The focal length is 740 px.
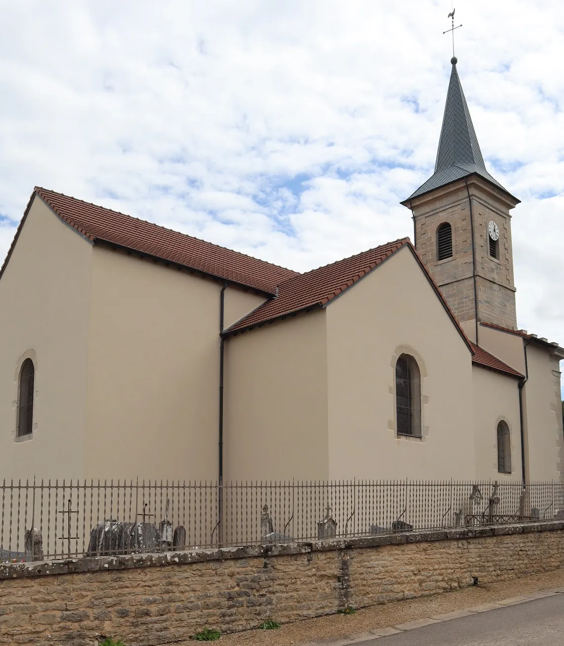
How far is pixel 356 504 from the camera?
13.6m

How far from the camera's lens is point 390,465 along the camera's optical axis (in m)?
16.8

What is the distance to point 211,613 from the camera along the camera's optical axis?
9819 mm

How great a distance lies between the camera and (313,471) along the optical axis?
15.6 meters

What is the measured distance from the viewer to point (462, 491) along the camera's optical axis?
1741cm

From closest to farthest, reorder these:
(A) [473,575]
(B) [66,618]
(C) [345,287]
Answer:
(B) [66,618] → (A) [473,575] → (C) [345,287]

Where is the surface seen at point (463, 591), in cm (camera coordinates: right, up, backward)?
(314, -465, -1292)

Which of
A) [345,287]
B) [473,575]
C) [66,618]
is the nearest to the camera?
[66,618]

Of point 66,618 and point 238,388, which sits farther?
point 238,388

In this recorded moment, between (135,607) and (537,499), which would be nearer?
(135,607)

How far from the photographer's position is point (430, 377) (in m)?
18.5

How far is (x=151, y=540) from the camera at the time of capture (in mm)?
10835

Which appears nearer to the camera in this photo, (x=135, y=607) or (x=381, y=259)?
(x=135, y=607)

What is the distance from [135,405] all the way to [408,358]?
6.71 m

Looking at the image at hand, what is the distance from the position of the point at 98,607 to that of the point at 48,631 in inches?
25.1

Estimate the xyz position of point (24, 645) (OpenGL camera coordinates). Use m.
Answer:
(-2.90, -3.64, -8.27)

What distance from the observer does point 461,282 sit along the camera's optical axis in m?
29.5

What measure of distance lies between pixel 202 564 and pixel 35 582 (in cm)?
226

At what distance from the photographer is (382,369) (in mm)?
17191

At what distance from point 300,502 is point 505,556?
3.97 m

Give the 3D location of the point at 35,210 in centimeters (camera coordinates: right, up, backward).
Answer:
(-639, 293, -1901)

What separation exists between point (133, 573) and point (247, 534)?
13.9ft

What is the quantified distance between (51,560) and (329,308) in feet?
29.3
